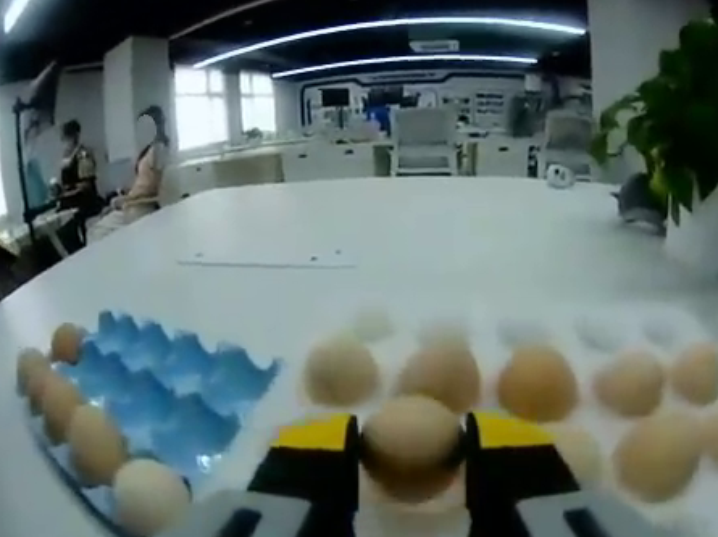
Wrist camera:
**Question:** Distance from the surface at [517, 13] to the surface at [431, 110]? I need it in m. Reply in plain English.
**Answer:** Best guess: 2.92 meters.

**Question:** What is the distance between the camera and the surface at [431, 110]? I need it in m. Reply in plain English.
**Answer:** Roughly 2.13 meters from the viewpoint.

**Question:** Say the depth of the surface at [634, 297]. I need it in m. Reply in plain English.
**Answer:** That's 0.24 meters.

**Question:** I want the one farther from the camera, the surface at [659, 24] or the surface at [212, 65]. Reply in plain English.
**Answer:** The surface at [212, 65] is more distant.

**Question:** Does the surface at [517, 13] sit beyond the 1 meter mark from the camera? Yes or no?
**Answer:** Yes

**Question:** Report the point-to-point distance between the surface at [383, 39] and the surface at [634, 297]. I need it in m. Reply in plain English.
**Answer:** approx 6.09 meters

